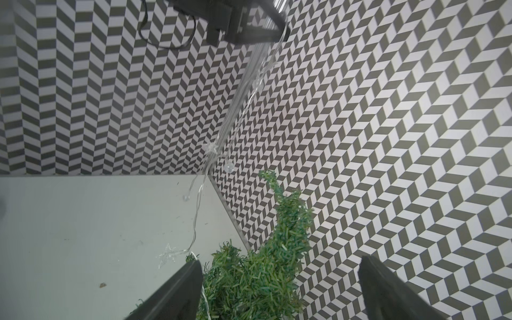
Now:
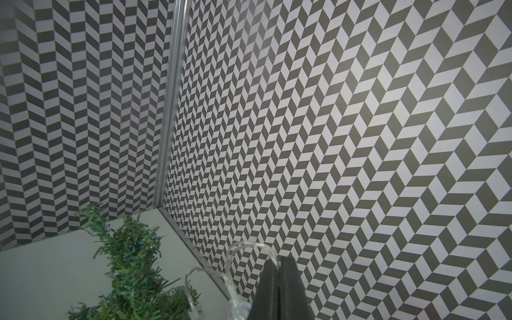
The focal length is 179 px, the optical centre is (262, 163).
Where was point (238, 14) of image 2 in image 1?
[344, 17]
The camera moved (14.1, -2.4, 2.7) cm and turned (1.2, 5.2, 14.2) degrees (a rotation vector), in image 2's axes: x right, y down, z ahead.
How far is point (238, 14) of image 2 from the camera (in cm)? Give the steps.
Match in image 1: (344, 17)
Lens distortion: small, but non-square pixels can throw off triangulation
Depth by eye ~ 45.7 cm
